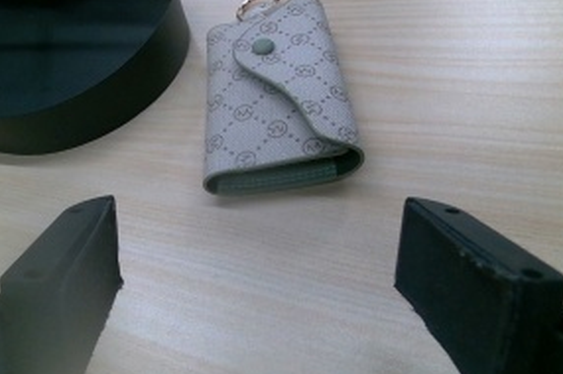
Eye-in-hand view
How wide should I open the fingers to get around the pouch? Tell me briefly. Edge to edge, the pouch spans 6.3 cm.
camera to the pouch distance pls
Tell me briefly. The camera is separated from the pouch by 18.4 cm.
